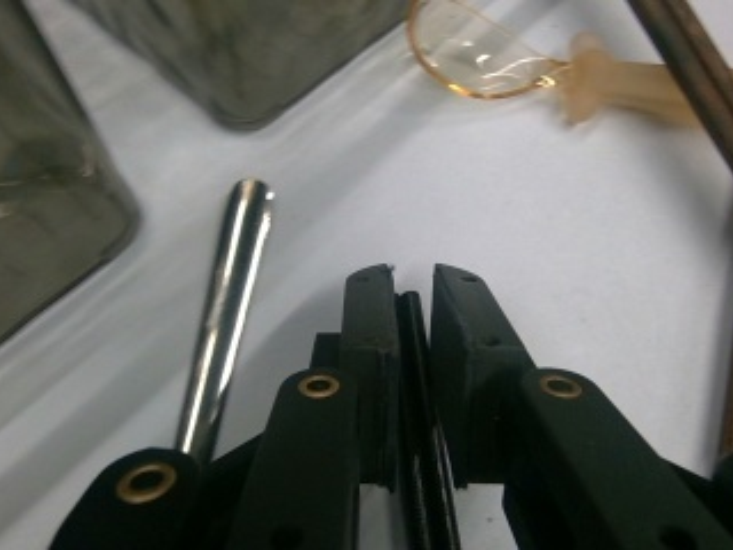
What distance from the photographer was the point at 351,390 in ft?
0.221

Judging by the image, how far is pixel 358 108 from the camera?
0.461ft

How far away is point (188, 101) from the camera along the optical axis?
136 millimetres

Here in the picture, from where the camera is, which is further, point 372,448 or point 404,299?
point 404,299

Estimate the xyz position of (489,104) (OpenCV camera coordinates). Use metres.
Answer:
(0.036, -0.050, 0.146)

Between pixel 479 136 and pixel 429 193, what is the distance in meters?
0.025

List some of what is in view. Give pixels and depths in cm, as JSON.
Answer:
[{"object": "thin dark stick", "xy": [413, 379], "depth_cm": 9.3}]

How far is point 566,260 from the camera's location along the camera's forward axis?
0.418 ft

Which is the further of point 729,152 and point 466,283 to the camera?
point 729,152

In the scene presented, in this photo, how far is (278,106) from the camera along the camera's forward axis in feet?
0.435

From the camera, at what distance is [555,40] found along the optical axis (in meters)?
0.159

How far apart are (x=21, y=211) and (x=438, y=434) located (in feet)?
0.273

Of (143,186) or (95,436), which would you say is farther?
(143,186)

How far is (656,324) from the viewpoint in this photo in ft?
0.402

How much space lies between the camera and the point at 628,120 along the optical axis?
148 mm

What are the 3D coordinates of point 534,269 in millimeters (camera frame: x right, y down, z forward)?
(43, -1, 126)

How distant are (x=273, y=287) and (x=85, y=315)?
4.2 cm

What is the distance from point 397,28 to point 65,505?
0.150 metres
